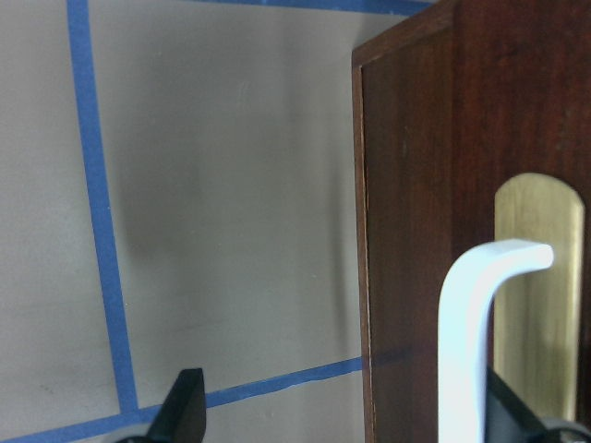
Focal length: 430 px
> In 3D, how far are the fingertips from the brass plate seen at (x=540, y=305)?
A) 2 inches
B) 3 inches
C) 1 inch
B) 3 inches
